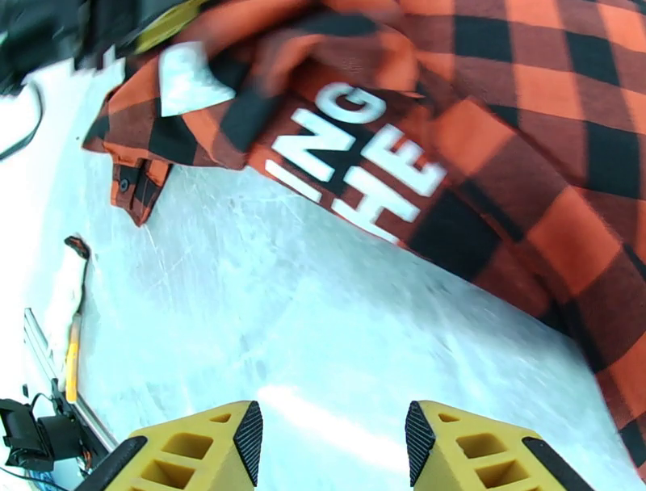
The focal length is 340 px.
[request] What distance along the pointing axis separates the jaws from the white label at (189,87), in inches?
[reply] 5.4 inches or so.
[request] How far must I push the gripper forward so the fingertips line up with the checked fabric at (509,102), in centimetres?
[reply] About 12.2 centimetres, forward only.
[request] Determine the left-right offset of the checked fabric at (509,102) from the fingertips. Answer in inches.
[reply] Roughly 3.9 inches right for the checked fabric at (509,102).
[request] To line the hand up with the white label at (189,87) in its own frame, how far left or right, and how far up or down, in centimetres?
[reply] Aligning the claw with the white label at (189,87) in the end effector's frame takes 8.6 centimetres left and 9.0 centimetres up.
